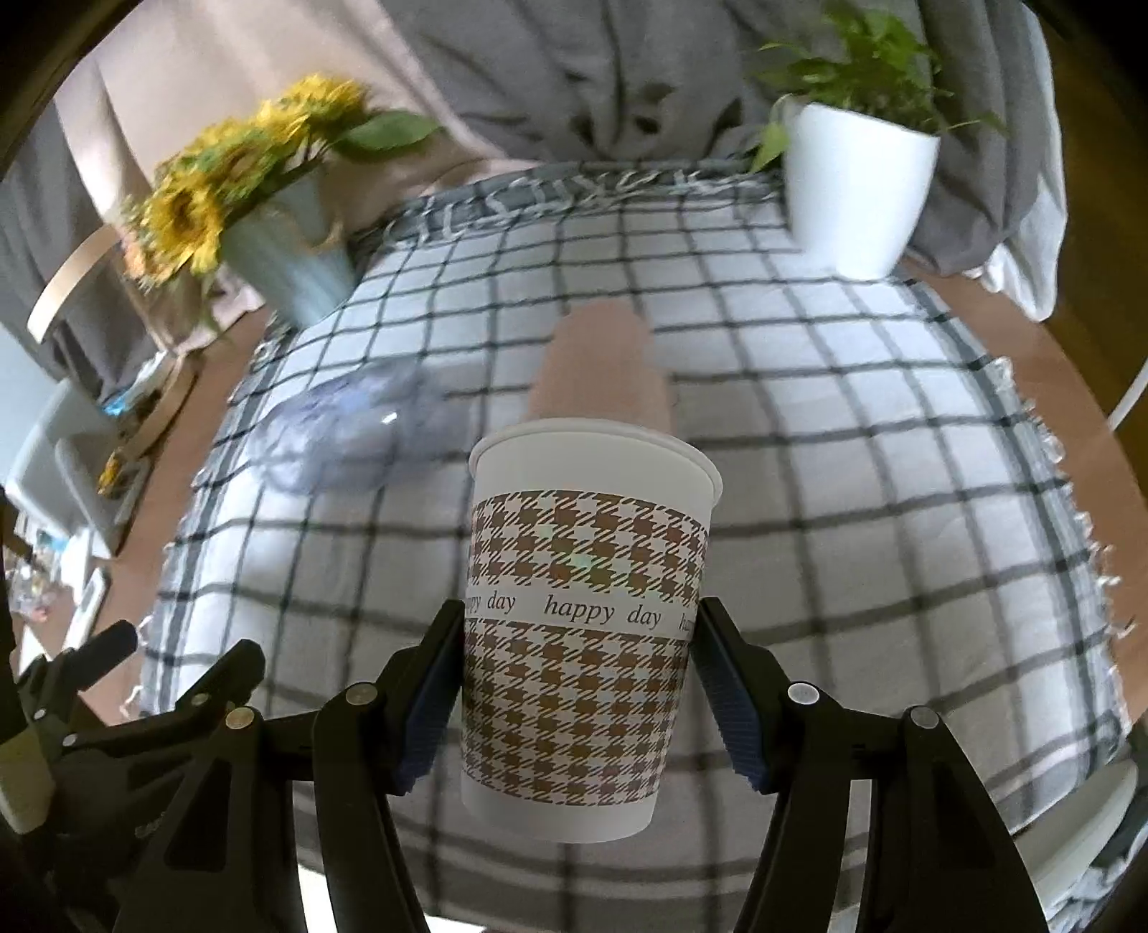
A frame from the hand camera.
Say which is nearer to the lens: the checked cloth or the white paper cup.

The white paper cup.

Teleop here, how wide is the white paper cup so I can set the jaws? [centimeters] Roughly is fine.

5 cm.

